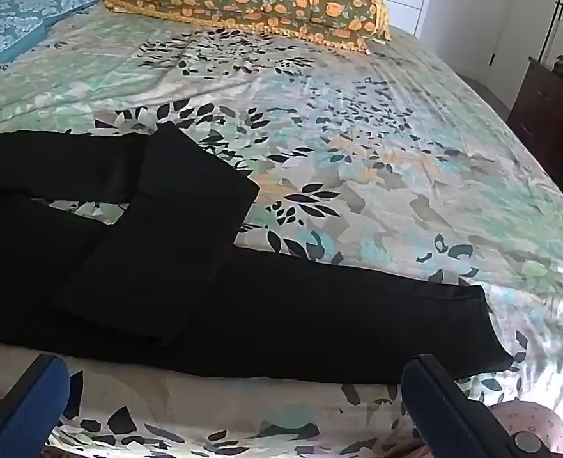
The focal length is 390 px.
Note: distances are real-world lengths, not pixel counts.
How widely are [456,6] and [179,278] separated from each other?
10.236 feet

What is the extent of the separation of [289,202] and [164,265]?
0.209 meters

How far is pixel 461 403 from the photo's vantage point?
8.5cm

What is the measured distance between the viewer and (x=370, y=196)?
0.579m

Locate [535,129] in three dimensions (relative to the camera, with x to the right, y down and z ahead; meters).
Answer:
(1.355, -0.527, 1.723)

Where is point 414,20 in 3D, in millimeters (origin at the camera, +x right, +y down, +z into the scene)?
(898, -1343, 2206)

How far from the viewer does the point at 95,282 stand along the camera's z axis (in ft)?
1.160

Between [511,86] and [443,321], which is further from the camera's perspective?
[511,86]

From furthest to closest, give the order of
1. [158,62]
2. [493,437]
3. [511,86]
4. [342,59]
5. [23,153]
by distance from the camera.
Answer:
1. [511,86]
2. [342,59]
3. [158,62]
4. [23,153]
5. [493,437]

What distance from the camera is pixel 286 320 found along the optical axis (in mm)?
371

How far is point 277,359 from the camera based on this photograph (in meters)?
0.336

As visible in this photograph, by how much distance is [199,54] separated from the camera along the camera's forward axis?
0.952 metres

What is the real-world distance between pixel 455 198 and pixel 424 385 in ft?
1.927

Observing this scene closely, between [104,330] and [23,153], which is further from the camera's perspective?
[23,153]

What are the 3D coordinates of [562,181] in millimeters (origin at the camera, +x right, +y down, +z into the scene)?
(1493, -260, 1678)

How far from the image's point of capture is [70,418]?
28.2cm

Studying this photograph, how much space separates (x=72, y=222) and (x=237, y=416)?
0.971 feet

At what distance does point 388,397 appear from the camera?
1.096 ft

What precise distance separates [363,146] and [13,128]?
25.34 inches

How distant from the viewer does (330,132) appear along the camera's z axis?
711 millimetres

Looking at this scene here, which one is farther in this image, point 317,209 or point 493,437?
point 317,209

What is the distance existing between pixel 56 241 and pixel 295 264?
27.2cm

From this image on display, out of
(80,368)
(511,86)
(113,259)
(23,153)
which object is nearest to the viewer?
(80,368)
